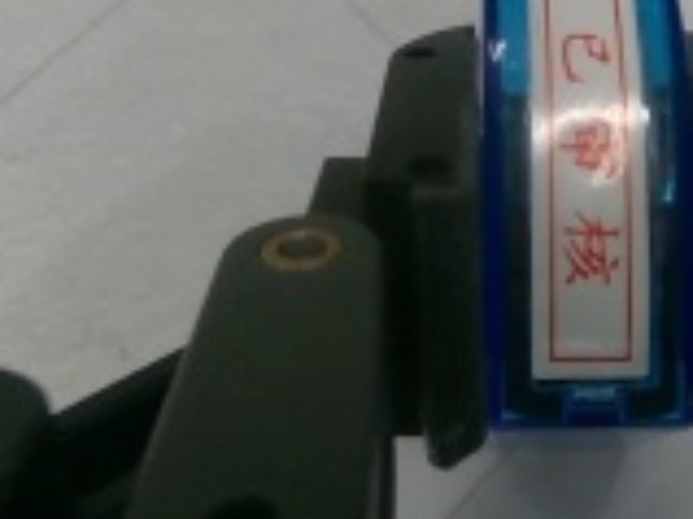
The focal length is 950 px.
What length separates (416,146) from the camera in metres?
0.09

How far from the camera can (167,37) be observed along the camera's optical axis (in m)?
0.15

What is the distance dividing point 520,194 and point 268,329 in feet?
0.12

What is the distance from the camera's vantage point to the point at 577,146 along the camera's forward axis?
9.6 cm

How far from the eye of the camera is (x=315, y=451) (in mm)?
61

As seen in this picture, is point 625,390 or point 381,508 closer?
point 381,508

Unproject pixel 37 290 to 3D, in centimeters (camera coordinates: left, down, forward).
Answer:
(4.3, 0.4, 14.3)

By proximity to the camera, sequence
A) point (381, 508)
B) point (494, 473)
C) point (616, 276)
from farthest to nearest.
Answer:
1. point (494, 473)
2. point (616, 276)
3. point (381, 508)

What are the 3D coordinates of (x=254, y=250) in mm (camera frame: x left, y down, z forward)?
(7, -1, 82)

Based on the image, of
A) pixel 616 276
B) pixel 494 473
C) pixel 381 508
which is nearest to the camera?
pixel 381 508

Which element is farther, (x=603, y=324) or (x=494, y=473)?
(x=494, y=473)

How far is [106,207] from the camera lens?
144 millimetres

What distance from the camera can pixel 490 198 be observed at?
98mm

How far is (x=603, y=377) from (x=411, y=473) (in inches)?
1.64

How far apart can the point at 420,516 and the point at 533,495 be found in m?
0.02

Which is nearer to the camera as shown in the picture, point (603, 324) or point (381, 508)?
point (381, 508)

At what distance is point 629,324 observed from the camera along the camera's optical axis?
95mm

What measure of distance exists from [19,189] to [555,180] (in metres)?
0.09

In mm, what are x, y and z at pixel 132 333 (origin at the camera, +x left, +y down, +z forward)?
(29, 10, 140)

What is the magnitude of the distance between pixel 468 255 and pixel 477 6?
0.230 feet

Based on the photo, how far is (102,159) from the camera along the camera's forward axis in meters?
0.15

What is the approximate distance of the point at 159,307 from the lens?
0.459 feet

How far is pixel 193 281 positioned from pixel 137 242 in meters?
0.01
